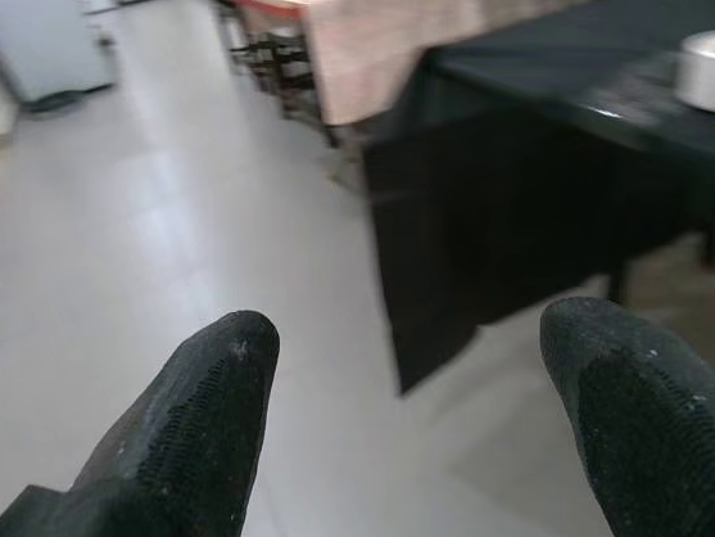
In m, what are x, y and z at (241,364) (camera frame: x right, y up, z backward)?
(-0.018, -0.015, -0.083)

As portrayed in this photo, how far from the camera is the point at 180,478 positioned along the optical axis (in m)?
0.063

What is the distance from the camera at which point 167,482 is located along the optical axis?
0.062m

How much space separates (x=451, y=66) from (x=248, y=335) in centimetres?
45.8

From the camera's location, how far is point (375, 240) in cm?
61.4

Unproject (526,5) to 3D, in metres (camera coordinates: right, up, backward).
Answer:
(0.329, 0.510, -0.999)

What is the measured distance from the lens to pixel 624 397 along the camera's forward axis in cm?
7.3

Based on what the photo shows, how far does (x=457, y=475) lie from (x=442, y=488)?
33 millimetres

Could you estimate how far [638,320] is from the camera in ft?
0.271

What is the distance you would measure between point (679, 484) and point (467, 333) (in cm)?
76.3

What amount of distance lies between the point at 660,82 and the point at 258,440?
401 mm

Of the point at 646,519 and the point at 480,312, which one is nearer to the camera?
the point at 646,519

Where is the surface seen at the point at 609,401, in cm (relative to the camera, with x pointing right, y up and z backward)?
(3.7, -2.0, -7.6)

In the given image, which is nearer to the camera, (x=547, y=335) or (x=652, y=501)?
(x=652, y=501)

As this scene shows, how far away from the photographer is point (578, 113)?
0.383 metres

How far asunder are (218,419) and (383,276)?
578 millimetres

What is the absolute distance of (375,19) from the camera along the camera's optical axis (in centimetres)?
88.3

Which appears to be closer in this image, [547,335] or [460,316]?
[547,335]

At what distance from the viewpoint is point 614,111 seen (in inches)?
14.12

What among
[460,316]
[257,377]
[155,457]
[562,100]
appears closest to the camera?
[155,457]

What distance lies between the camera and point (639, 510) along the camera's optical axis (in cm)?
7.0

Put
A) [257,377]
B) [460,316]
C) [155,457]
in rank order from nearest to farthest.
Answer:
[155,457] → [257,377] → [460,316]
